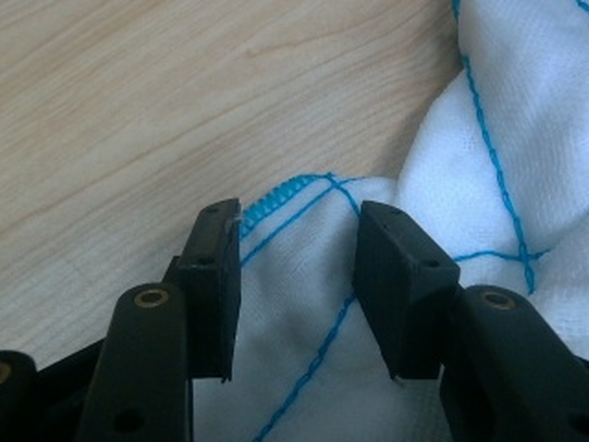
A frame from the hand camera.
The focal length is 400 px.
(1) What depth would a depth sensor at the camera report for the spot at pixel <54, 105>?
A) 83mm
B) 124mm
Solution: B
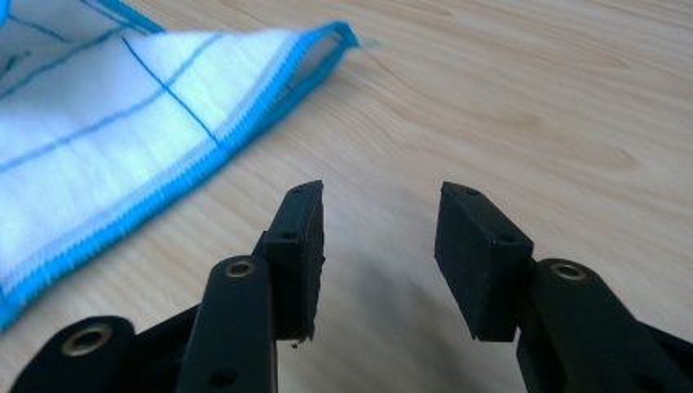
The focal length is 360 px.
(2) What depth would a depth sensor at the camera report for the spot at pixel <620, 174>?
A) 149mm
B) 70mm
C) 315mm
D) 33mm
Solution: A
